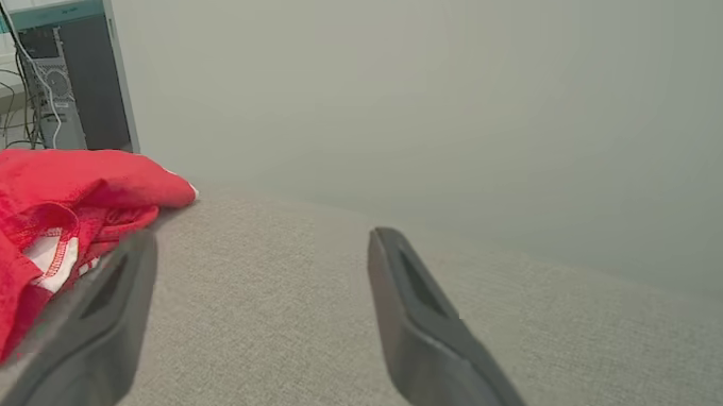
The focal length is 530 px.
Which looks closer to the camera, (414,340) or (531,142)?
(414,340)

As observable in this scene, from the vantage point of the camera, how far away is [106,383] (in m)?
0.075

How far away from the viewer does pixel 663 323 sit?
0.331 metres

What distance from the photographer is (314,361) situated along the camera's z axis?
27.4 cm

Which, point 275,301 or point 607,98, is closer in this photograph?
point 275,301

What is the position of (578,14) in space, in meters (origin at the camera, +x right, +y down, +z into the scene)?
(0.207, -0.184, 0.541)

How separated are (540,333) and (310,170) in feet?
1.641

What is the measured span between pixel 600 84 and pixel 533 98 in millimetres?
62

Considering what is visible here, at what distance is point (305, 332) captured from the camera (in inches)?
11.66

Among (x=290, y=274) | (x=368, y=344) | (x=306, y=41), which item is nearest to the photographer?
(x=368, y=344)

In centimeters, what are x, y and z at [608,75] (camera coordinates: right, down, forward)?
(23.5, -12.4, 55.1)

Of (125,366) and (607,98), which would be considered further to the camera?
(607,98)

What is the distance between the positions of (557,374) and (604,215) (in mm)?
370

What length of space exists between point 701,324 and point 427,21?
0.401 m

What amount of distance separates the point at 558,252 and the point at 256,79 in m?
0.445

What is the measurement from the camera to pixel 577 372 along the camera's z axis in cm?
27.9

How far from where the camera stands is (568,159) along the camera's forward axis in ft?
1.964

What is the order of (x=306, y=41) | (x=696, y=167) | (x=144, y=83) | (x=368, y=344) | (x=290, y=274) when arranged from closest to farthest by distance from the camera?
(x=368, y=344), (x=290, y=274), (x=696, y=167), (x=306, y=41), (x=144, y=83)

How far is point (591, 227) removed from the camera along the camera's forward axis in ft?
2.020

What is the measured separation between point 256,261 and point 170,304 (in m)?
0.071

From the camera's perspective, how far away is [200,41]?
2.487ft

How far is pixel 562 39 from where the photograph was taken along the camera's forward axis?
0.555 meters

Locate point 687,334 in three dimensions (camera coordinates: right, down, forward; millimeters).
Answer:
(170, 69, 319)
